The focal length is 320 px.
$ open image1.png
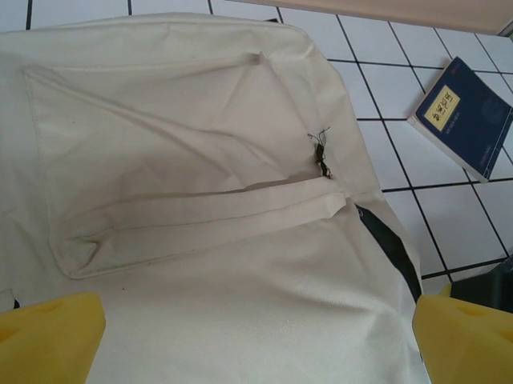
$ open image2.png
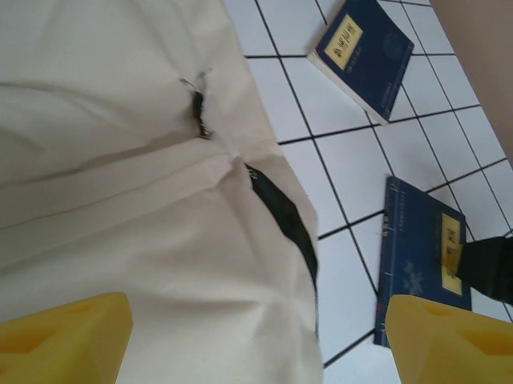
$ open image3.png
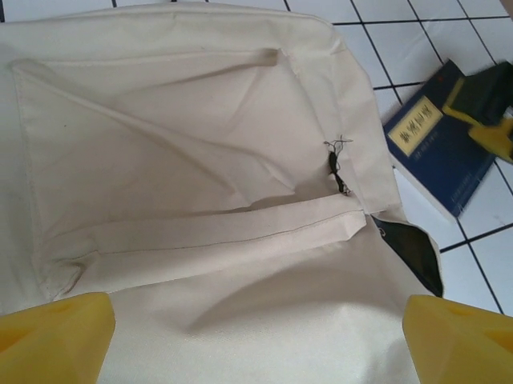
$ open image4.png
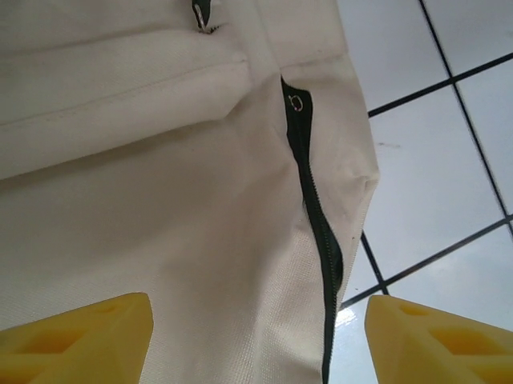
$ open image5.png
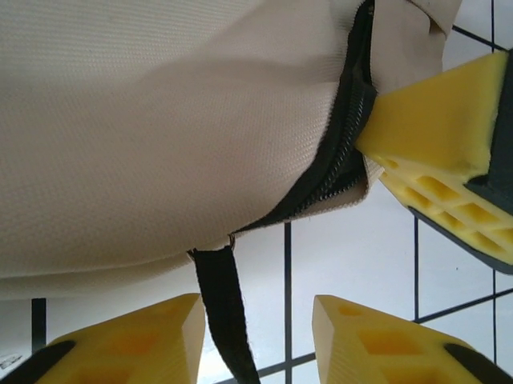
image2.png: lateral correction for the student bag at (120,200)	Left.
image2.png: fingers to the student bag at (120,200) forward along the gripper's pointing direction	106 millimeters.
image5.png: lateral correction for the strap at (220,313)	Left: 11 millimeters.
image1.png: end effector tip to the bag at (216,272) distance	154 millimeters.
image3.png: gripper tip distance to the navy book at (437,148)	353 millimeters.
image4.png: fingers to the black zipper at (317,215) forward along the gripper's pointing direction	78 millimeters.
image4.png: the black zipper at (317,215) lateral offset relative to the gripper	Right: 31 millimeters.
